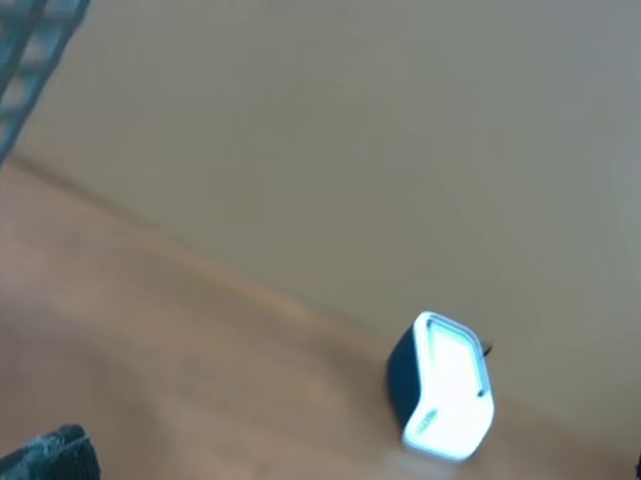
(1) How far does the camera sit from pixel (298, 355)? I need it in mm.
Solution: Its depth is about 561 mm.
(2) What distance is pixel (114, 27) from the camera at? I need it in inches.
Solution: 22.0 in from the camera.
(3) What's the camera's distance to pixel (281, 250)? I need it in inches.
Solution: About 25.6 in.
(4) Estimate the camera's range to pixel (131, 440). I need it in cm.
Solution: Approximately 36.3 cm.
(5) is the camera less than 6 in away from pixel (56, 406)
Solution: no
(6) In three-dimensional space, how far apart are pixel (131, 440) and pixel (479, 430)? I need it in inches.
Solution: My estimate is 12.7 in.
